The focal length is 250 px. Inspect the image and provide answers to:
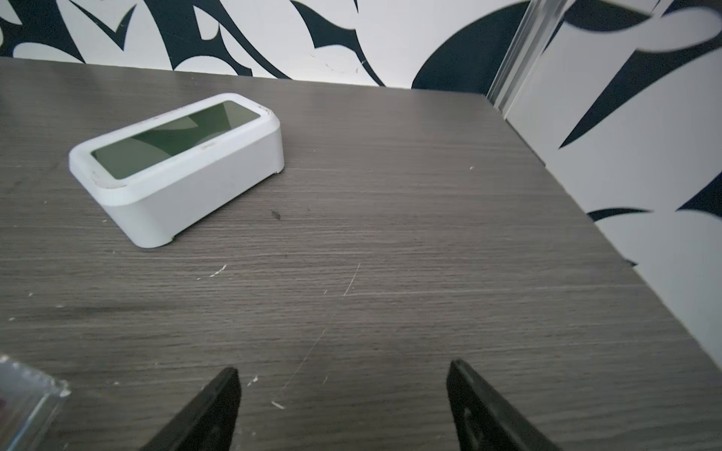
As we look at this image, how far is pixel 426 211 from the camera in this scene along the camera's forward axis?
0.235 meters

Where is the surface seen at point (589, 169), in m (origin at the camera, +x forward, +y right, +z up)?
(0.308, 0.291, 0.065)

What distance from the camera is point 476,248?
0.212 metres

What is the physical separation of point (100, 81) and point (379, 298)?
1.541 feet

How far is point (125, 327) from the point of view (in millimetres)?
147

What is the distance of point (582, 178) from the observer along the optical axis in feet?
1.030

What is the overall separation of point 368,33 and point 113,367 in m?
0.453

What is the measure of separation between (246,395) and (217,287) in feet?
0.216

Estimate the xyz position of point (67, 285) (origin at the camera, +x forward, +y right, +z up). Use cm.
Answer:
(15.9, -18.0, -3.5)

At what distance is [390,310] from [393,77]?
391 mm

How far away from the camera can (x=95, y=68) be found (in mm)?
375

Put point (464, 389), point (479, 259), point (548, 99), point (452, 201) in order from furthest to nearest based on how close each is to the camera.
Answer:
point (548, 99)
point (452, 201)
point (479, 259)
point (464, 389)

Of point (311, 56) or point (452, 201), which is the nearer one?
point (452, 201)

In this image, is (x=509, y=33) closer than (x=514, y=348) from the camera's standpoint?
No

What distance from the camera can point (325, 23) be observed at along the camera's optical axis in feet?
1.227

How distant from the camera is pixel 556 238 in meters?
0.234

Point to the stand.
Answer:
(26,389)

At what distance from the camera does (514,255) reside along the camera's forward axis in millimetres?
212
